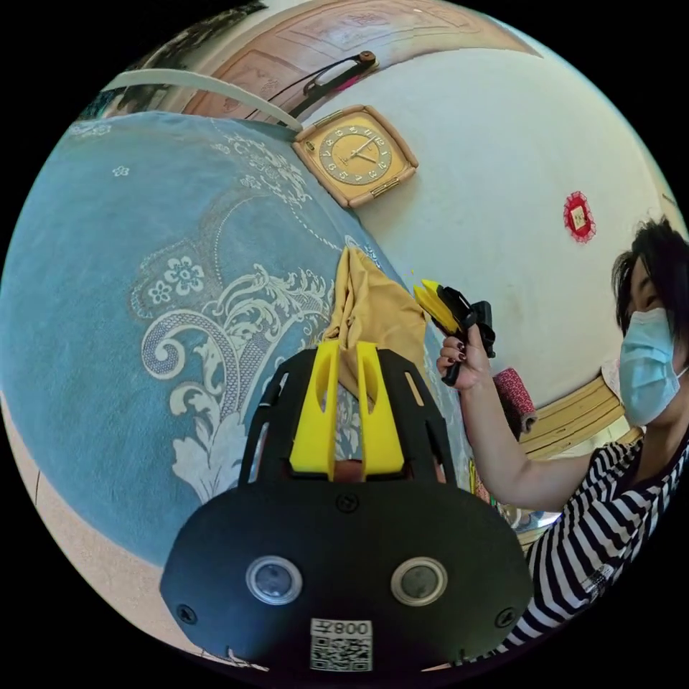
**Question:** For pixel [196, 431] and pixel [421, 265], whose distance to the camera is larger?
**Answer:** pixel [421, 265]

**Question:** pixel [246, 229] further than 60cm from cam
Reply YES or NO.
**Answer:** NO

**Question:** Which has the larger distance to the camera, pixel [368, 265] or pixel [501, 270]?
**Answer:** pixel [501, 270]

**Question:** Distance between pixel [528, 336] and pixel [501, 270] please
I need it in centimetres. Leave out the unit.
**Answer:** 57.3

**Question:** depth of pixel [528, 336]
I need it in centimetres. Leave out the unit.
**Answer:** 105.7

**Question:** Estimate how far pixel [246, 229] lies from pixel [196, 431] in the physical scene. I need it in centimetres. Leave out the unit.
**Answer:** 26.9

